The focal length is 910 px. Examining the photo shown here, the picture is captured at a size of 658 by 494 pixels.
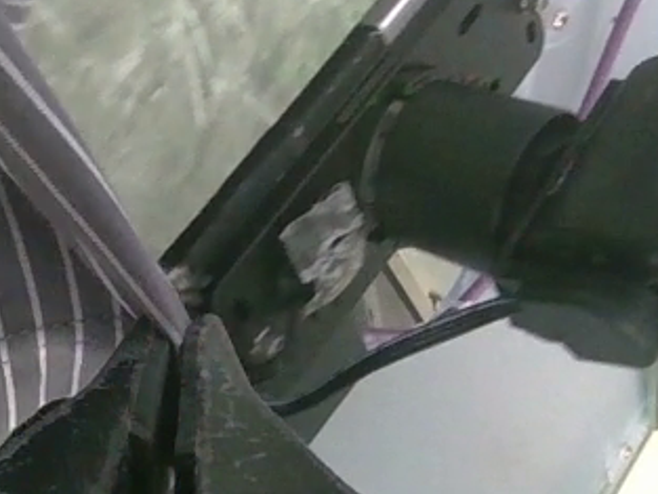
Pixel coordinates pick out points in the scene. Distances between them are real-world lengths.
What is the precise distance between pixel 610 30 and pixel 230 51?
10.37 inches

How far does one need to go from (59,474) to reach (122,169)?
0.609 feet

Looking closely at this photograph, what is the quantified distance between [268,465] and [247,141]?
0.22 meters

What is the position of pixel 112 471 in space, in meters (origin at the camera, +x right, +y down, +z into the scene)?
(-0.020, 0.020, 0.081)

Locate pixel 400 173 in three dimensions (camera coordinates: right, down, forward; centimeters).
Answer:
(2.4, -2.6, 32.0)

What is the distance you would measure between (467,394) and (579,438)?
0.20m

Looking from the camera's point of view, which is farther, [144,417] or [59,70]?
[59,70]

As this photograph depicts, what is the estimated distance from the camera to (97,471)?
8.1cm

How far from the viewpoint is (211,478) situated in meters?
0.08

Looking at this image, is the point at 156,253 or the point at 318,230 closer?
the point at 156,253

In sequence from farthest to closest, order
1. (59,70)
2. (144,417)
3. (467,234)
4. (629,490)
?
(629,490)
(467,234)
(59,70)
(144,417)

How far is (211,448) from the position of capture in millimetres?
88

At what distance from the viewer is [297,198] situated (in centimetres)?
30.9

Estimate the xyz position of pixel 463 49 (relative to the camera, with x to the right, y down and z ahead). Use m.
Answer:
(0.051, -0.077, 0.360)

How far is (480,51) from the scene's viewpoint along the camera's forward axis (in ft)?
1.21

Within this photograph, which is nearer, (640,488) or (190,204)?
(190,204)

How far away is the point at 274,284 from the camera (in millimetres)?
314

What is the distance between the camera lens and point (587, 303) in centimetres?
26.3

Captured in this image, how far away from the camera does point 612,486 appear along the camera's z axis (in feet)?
2.53

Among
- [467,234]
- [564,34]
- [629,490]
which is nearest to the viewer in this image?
[467,234]

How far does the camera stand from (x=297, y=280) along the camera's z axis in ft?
1.05

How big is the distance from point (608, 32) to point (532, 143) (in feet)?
0.66
